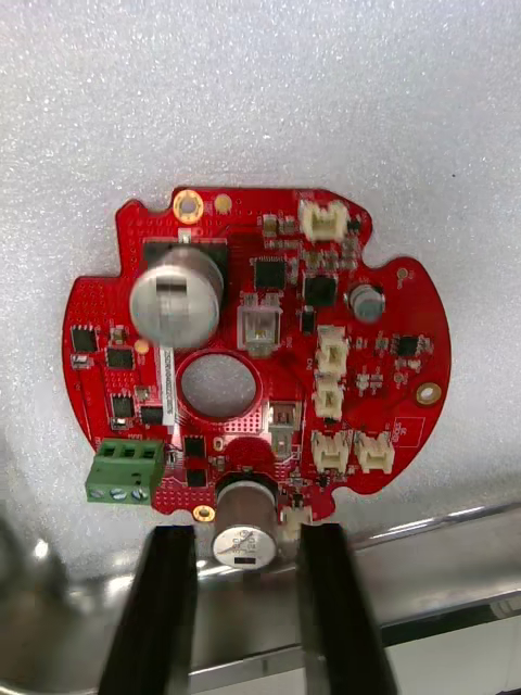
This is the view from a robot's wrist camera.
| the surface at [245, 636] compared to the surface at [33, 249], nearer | The surface at [33, 249] |
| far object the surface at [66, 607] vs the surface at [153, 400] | The surface at [66, 607] |
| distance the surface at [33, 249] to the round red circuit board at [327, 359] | 68 millimeters |
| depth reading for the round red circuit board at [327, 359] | 91 millimeters |
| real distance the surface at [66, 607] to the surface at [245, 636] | 54 millimeters |
